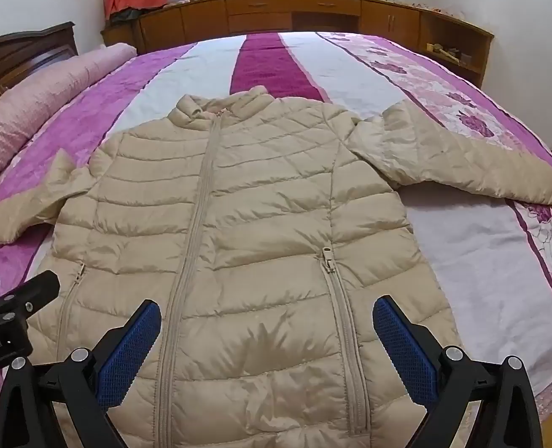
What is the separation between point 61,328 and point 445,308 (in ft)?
1.11

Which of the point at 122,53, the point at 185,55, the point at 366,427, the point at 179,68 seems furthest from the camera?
the point at 122,53

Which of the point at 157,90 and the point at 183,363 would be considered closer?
the point at 183,363

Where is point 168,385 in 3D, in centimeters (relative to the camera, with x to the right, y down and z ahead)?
(-7.1, 10.8, 13.5)

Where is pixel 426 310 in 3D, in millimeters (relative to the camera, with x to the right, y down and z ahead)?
(116, 65, 164)

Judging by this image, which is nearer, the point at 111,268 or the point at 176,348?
the point at 176,348

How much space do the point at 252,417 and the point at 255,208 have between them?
184 millimetres

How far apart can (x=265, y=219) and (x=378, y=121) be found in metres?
0.22

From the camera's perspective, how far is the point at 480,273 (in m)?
0.20

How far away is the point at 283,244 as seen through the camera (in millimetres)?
221

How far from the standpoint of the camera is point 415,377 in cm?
6.5

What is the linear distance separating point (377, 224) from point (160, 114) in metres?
0.47

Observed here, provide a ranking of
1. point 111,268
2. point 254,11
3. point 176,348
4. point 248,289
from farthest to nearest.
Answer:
point 254,11
point 111,268
point 248,289
point 176,348

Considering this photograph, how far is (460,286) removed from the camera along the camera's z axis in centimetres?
19.6

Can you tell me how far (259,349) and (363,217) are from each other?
152mm

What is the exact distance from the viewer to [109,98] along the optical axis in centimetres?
62.9

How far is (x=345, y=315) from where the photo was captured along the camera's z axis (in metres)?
0.17

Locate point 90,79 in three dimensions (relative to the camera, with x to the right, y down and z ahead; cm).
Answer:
(-86.8, -70.1, 83.6)

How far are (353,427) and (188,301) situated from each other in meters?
0.15

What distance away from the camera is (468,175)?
10.00 inches

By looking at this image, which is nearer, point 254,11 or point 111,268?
point 111,268

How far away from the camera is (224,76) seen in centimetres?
58.6

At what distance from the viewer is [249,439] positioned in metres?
0.12
